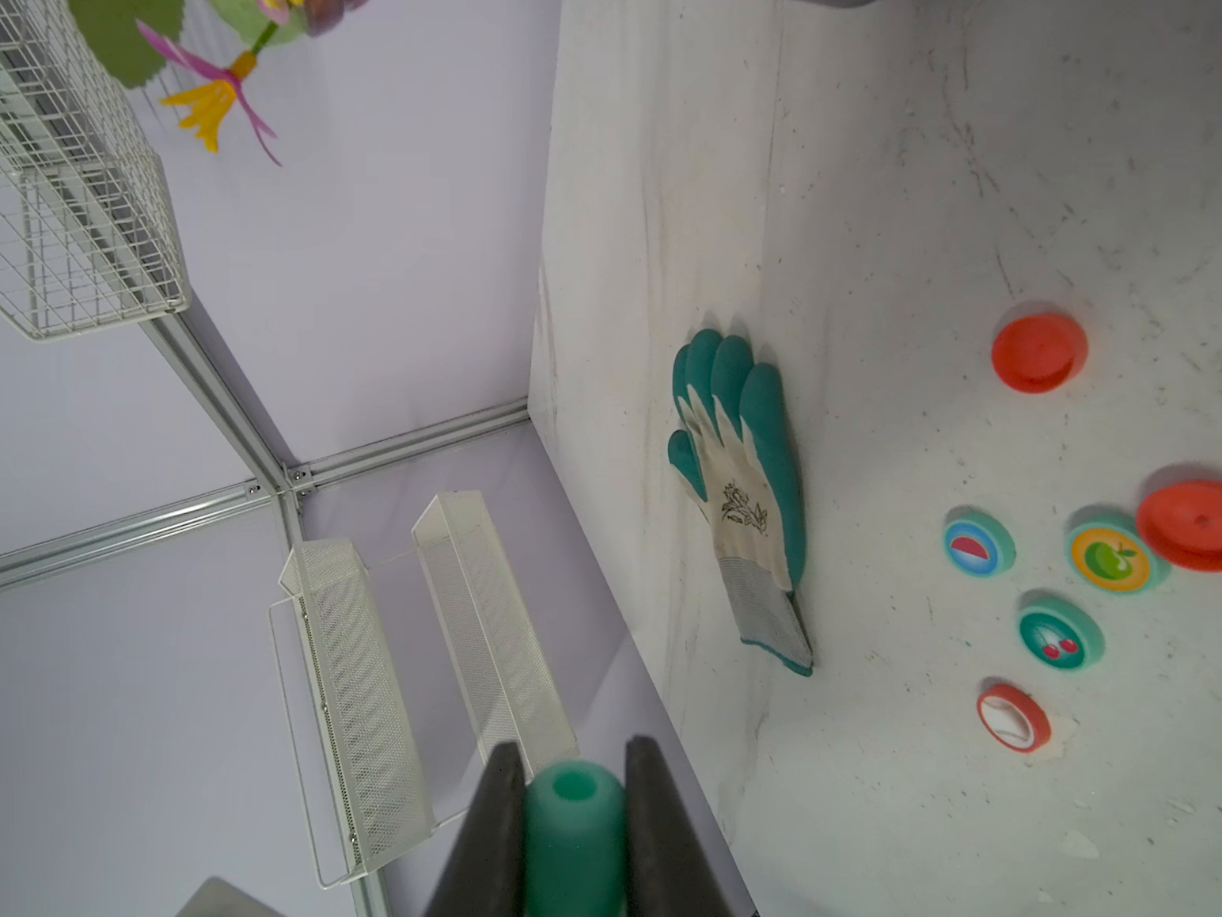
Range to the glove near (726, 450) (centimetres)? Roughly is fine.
36 centimetres
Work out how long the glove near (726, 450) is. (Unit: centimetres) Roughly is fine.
23 centimetres
